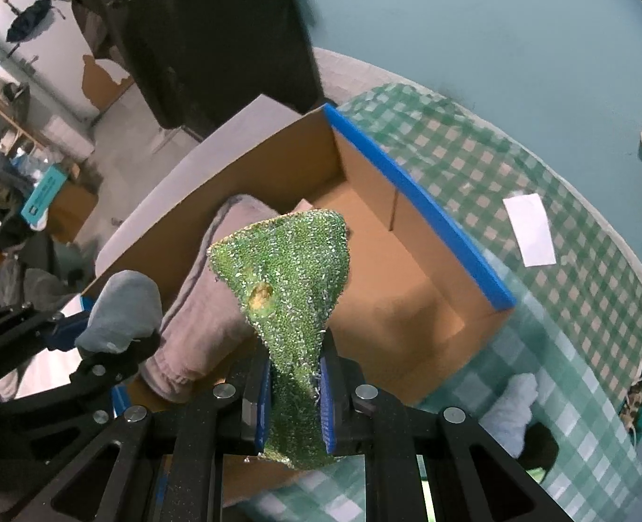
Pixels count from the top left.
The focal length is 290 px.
For the white paper @ (530, 229) and the surface at (93, 241), whose distance to the camera is larger?
=> the surface at (93, 241)
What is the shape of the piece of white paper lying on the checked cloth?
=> Roughly rectangular
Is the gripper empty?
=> No, the gripper is not empty.
Please tell me the depth of the glittery green cloth @ (290, 284) as seen from the camera.
=> 4.0 inches
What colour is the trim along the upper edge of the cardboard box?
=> The trim along the upper edge of the box is blue.
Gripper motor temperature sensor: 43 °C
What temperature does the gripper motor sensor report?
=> The gripper motor sensor reports a temperature of 43 °C.
